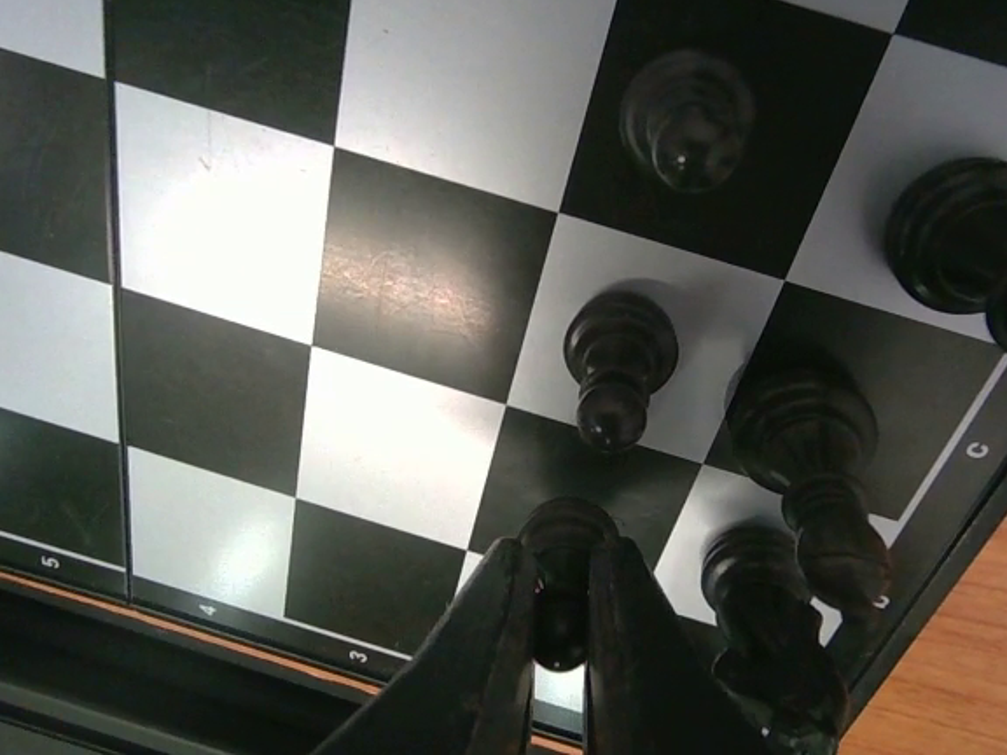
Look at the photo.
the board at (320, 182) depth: 3.7 inches
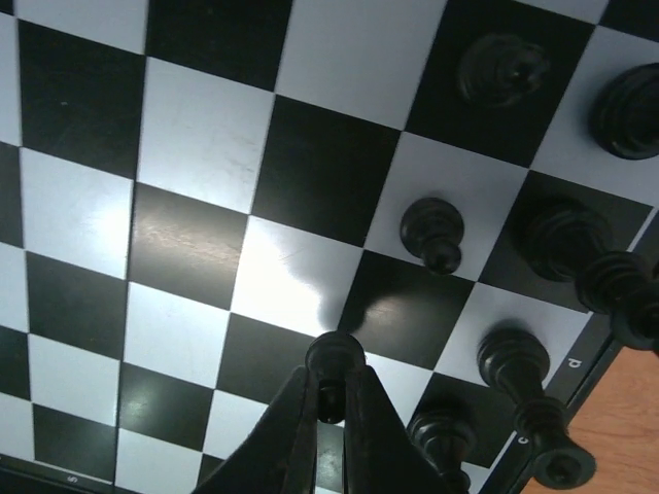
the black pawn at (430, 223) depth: 3.7 inches
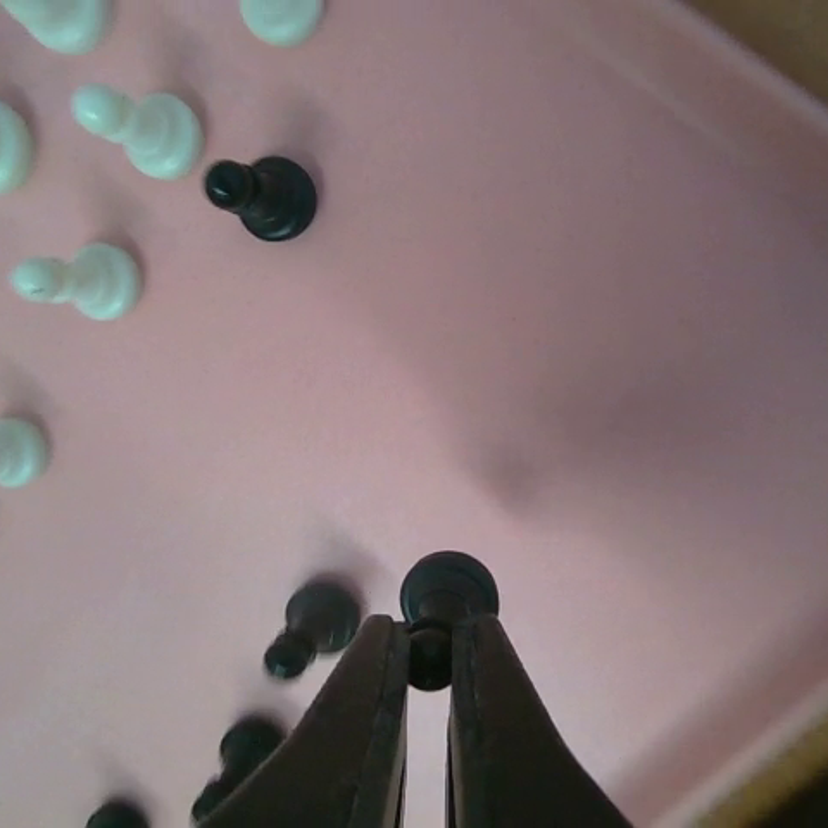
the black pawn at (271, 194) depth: 4.6 inches
